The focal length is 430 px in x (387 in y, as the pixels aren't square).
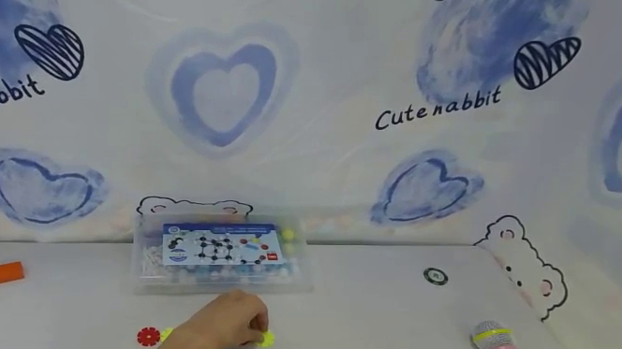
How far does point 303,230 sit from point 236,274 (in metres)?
0.16

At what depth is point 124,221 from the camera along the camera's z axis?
26.78 inches

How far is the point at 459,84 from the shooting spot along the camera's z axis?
679mm

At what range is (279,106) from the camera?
0.59 metres

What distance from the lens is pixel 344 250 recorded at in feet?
2.57

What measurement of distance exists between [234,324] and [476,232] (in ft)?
1.82

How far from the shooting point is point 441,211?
0.85 metres

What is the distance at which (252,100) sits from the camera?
0.56 meters

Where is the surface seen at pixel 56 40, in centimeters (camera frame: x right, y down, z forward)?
(-26.1, -15.6, 42.8)

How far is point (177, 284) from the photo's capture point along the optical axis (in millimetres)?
632

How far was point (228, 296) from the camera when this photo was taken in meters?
0.53

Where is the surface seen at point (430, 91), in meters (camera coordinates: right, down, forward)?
(0.159, -0.124, 0.677)

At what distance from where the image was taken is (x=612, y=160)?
2.181ft

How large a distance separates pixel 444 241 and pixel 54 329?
27.88 inches

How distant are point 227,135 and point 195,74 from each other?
10.1cm

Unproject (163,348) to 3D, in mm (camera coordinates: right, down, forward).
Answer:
(-160, 214, 437)
